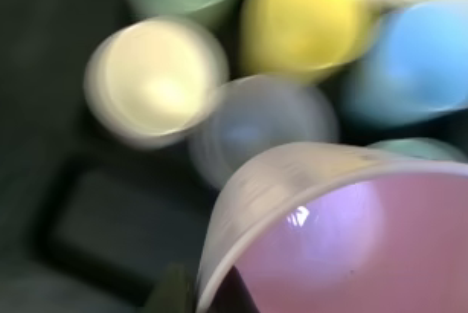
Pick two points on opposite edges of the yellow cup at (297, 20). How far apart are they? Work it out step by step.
True span ≈ 8.8 cm
Endpoints: (242, 19), (370, 23)
Apparent span = √((370 − 242)² + (23 − 19)²) = 128 px
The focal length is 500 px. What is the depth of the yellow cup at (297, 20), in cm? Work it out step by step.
Depth = focal length × true span / apparent span = 500 × 8.8 / 128 = 34.4 cm
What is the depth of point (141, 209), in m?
0.376
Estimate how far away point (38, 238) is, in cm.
36.7
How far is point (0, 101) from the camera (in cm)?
39.5
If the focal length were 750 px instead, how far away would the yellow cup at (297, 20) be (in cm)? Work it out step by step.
Depth = focal length × true span / apparent span = 750 × 8.8 / 128 = 51.6 cm
